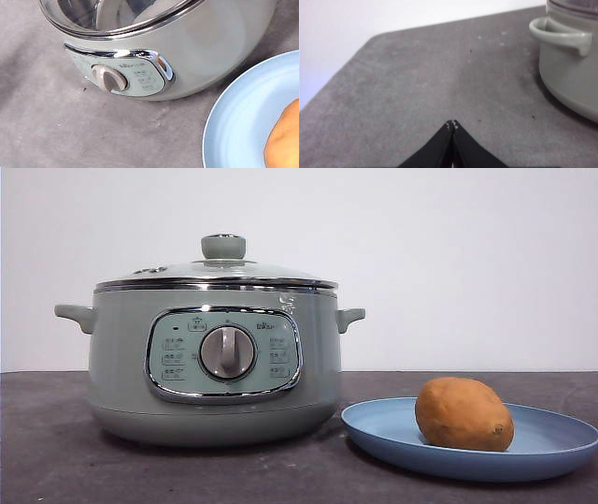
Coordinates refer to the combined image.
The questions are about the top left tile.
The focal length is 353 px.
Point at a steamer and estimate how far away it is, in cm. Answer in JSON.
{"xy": [200, 30], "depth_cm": 31.6}
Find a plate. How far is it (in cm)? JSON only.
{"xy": [238, 165], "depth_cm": 35.8}
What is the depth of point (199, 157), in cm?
38.4
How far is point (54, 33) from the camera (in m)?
0.559
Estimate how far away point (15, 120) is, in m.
0.516
